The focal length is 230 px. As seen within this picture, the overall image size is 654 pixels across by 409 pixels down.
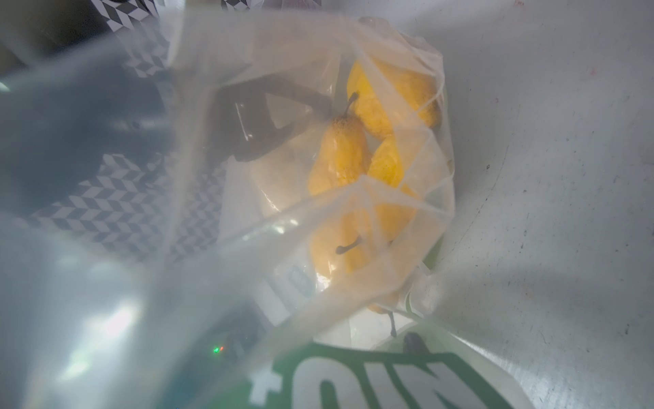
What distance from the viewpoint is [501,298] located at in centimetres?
15.2

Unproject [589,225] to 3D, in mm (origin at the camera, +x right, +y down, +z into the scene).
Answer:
(138, 6, 126)

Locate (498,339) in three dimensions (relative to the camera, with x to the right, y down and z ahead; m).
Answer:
(0.105, 0.078, 0.151)

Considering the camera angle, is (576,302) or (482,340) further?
(482,340)

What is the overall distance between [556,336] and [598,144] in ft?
0.34

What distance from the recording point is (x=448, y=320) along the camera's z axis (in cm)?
17.4

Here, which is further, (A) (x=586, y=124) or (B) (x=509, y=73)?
(B) (x=509, y=73)

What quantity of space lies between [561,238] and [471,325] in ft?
0.25

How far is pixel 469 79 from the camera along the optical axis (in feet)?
0.59

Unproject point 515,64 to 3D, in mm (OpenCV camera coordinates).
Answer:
(122, -95, 158)

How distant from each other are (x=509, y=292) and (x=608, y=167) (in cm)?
8.4

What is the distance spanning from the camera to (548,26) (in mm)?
148

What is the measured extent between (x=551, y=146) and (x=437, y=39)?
0.421 ft

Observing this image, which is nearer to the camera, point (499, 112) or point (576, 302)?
point (576, 302)

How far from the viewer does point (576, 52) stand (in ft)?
0.45

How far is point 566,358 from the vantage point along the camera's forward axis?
5.03 inches

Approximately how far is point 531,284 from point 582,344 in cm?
3.4

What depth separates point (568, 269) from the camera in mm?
130

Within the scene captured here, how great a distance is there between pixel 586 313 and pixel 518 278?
0.03m

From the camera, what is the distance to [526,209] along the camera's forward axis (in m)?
0.15

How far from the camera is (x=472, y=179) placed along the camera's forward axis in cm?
17.1
